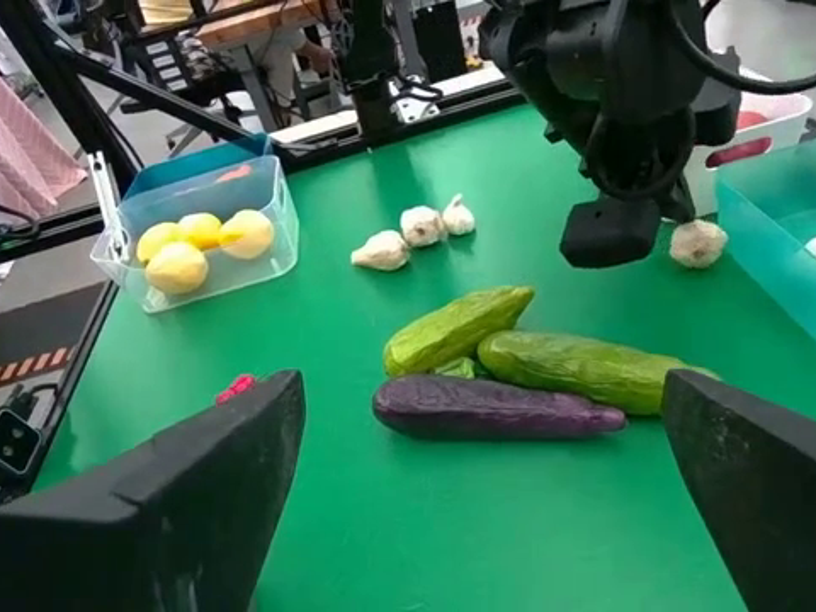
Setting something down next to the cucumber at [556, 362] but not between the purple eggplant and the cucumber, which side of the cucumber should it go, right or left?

Right.

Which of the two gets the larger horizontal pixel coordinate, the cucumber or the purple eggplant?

The cucumber.

